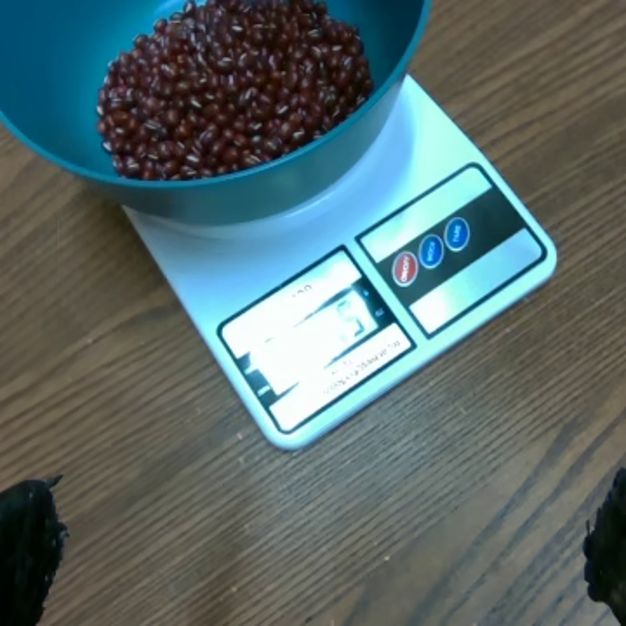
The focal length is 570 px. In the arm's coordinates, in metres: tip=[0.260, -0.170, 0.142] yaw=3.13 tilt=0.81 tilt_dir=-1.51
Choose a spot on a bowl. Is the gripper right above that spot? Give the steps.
Bowl: pixel (46, 42)
Going straight down, the gripper lands at: (360, 520)
Gap right in the picture ≈ -0.129 m
Gap up in the picture ≈ 0.186 m
Picture right, in the arm's axes = (cos(yaw), sin(yaw)) = (cos(3.13), sin(3.13)) = (-1.000, 0.012)
Picture up, in the arm's axes = (-sin(yaw), cos(yaw)) = (-0.012, -1.000)
Move = gap right · picture right + gap up · picture up = -0.129 · (-1.000, 0.012) + 0.186 · (-0.012, -1.000) = (0.127, -0.188) m
Target = tip + move = (0.260, -0.170) + (0.127, -0.188) = (0.387, -0.358) m
Length of the move = √(0.127² + (-0.188)²) = 0.227 m
Lined up (within 0.02 m)? 0.227 ≥ 0.02, so no
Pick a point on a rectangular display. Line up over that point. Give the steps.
Rectangular display: pixel (317, 336)
Going straight down, the gripper lands at: (360, 520)
Gap right in the picture ≈ -0.018 m
Gap up in the picture ≈ 0.074 m
Picture right, in the arm's axes = (cos(yaw), sin(yaw)) = (cos(3.13), sin(3.13)) = (-1.000, 0.012)
Picture up, in the arm's axes = (-sin(yaw), cos(yaw)) = (-0.012, -1.000)
Move = gap right · picture right + gap up · picture up = -0.018 · (-1.000, 0.012) + 0.074 · (-0.012, -1.000) = (0.017, -0.074) m
Target = tip + move = (0.260, -0.170) + (0.017, -0.074) = (0.277, -0.244) m
Length of the move = √(0.017² + (-0.074)²) = 0.076 m
Already lined up (within 0.02 m)? 0.076 ≥ 0.02, so no
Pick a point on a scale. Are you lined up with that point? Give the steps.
Scale: pixel (336, 289)
Going straight down, the gripper lands at: (360, 520)
Gap right in the picture ≈ -0.010 m
Gap up in the picture ≈ 0.095 m
Picture right, in the arm's axes = (cos(yaw), sin(yaw)) = (cos(3.13), sin(3.13)) = (-1.000, 0.012)
Picture up, in the arm's axes = (-sin(yaw), cos(yaw)) = (-0.012, -1.000)
Move = gap right · picture right + gap up · picture up = -0.010 · (-1.000, 0.012) + 0.095 · (-0.012, -1.000) = (0.009, -0.095) m
Target = tip + move = (0.260, -0.170) + (0.009, -0.095) = (0.269, -0.265) m
Length of the move = √(0.009² + (-0.095)²) = 0.095 m
Lined up (within 0.02 m)? 0.095 ≥ 0.02, so no
